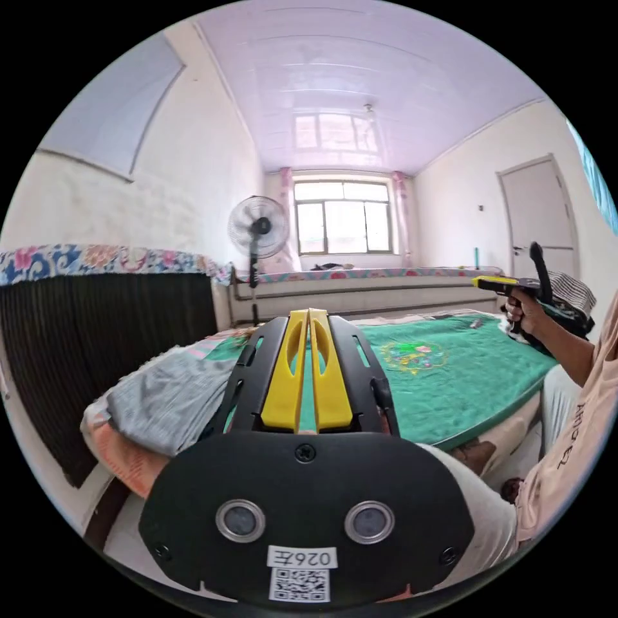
The range from the camera to the point at 200,331 is 1.16m.
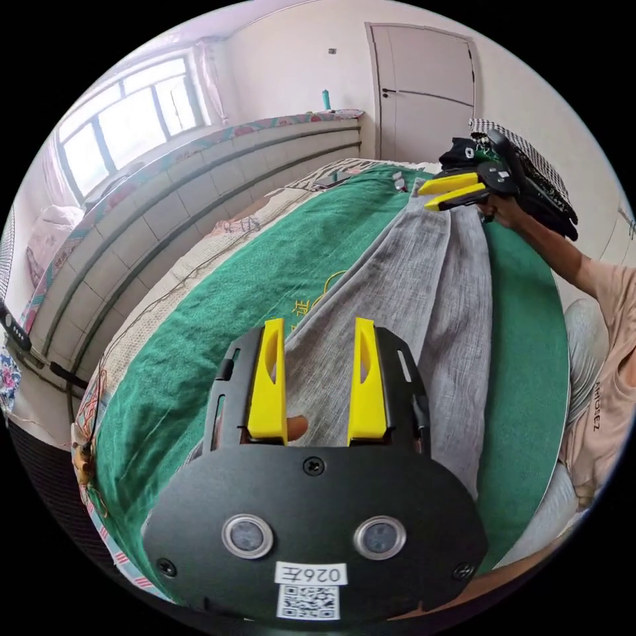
The range from the camera to the point at 195,391 is 0.26m.
